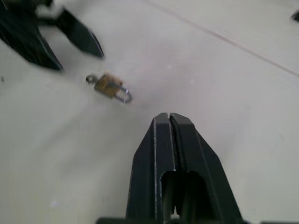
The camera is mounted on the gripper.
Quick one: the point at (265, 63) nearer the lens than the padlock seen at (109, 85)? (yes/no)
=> no
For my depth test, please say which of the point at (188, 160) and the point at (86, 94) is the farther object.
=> point at (86, 94)
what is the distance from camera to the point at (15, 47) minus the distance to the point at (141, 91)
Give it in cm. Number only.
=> -6.2
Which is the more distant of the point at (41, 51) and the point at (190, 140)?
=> point at (41, 51)
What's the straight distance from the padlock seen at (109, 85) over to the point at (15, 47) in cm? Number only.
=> 9.1
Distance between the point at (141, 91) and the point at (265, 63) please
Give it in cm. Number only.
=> 18.2
